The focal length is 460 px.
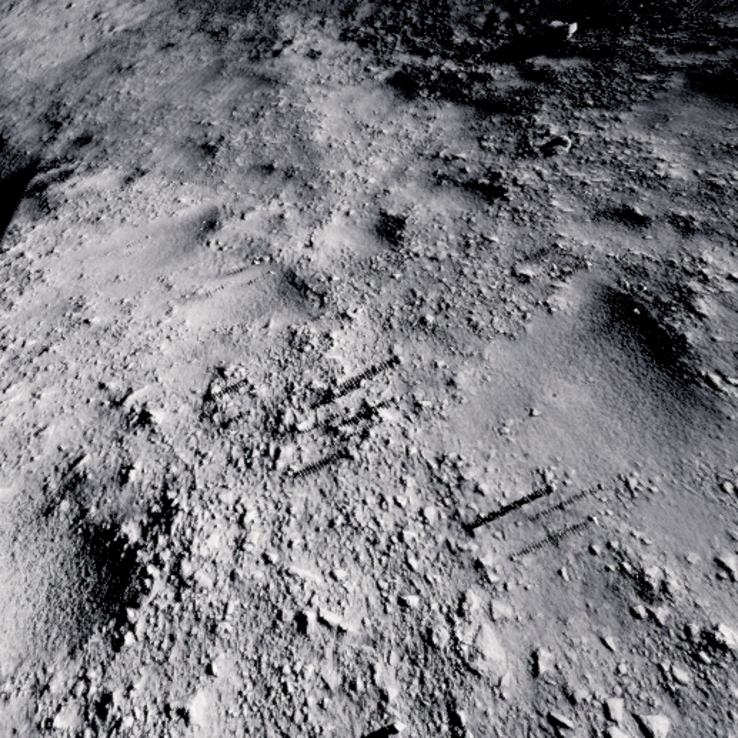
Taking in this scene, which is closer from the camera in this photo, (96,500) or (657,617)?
(657,617)

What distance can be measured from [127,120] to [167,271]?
217 inches

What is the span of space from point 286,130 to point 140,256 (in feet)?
9.94

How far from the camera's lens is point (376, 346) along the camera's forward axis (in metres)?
3.12

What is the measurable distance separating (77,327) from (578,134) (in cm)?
510

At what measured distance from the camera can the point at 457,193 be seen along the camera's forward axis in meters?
4.39

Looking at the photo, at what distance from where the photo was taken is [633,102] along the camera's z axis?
493 centimetres

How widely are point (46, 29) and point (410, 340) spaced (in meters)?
14.6

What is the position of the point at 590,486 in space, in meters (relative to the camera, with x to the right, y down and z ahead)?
(1.06, 0.55, 2.16)

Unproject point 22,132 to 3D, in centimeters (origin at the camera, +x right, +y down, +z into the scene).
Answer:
(-623, -430, 830)

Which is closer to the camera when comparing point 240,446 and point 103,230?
point 240,446

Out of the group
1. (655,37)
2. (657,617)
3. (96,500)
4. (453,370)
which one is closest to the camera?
(657,617)

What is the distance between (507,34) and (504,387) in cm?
801

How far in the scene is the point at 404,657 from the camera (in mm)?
1830

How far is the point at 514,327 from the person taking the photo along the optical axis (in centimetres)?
298

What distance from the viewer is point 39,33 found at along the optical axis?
1136 cm

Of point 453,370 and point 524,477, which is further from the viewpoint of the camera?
point 453,370

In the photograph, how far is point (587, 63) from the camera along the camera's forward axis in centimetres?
606

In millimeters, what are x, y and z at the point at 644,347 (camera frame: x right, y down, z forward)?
(1650, -134, 2640)

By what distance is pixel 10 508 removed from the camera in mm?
2408

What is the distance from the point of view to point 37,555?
7.30 feet

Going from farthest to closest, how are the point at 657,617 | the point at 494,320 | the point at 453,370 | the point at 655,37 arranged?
the point at 655,37, the point at 494,320, the point at 453,370, the point at 657,617

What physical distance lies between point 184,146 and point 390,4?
6.19m
